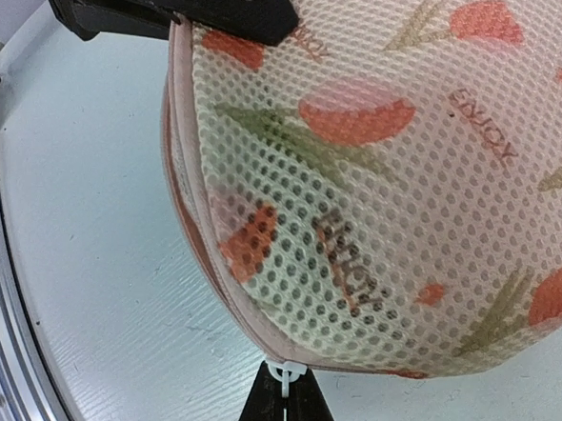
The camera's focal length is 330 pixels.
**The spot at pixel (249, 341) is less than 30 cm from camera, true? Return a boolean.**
True

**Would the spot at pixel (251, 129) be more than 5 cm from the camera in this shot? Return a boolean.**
True

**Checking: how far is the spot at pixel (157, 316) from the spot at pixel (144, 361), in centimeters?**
3.1 cm.

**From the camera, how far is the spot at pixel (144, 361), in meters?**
0.169 m.

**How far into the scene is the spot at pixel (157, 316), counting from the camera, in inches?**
6.8 in.

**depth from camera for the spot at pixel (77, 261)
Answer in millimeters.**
195 mm.

